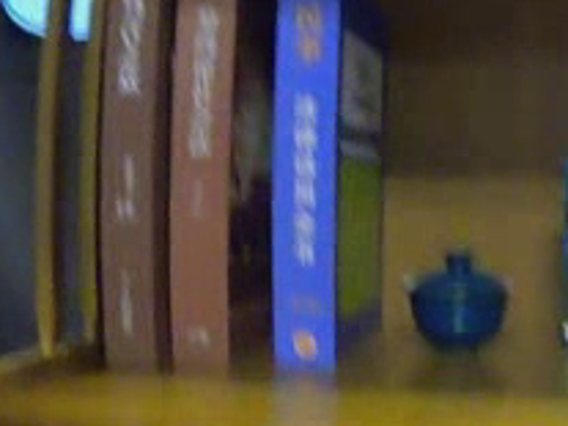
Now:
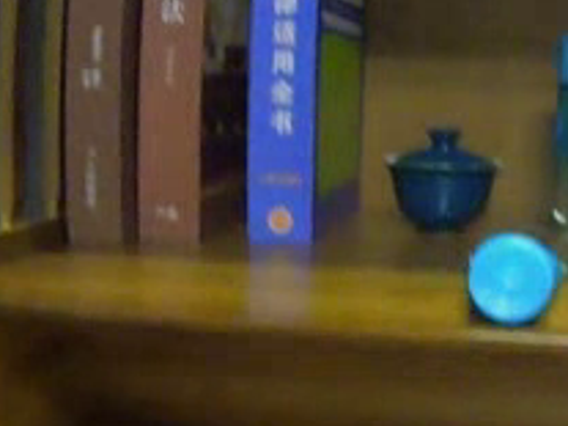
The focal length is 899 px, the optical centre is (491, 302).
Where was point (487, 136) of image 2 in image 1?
[499, 255]
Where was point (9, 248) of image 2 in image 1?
[51, 371]
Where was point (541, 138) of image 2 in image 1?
[551, 259]
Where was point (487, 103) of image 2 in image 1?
[499, 221]
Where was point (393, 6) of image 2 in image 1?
[409, 127]
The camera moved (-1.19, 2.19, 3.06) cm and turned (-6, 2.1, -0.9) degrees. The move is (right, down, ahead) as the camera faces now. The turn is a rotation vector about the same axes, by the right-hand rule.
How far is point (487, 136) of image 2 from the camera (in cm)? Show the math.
Match in image 1: (499, 255)
Lens distortion: too large to triangulate
Depth ≈ 64.1 cm
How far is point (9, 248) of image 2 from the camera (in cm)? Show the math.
Match in image 1: (51, 371)
Lens distortion: too large to triangulate
Depth ≈ 40.8 cm
